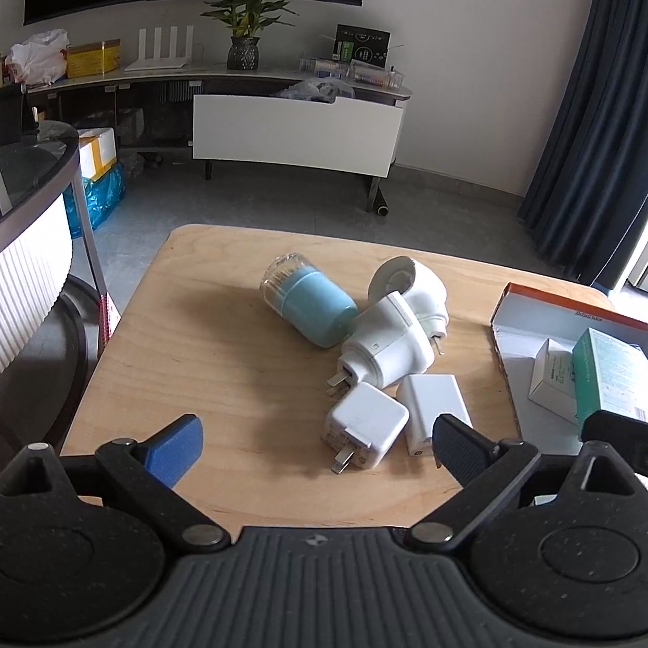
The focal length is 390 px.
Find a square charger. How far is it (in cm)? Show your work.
Position in the image: (365, 427)
Edges: (330, 411), (387, 451)
Apparent size = sqrt((387 - 330)^2 + (451 - 411)^2) = 70 px
True size: about 4.0 cm
Depth = focal length * true size / apparent size = 390 * 4.0 / 70 = 22.3 cm
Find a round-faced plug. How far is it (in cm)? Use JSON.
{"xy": [412, 284], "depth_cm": 28.0}
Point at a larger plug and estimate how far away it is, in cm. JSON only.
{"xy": [388, 347], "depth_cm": 24.3}
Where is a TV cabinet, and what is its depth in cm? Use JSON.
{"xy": [295, 131], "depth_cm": 97.8}
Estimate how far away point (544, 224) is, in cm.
126.3
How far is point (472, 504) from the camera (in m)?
0.068
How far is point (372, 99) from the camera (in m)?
0.989
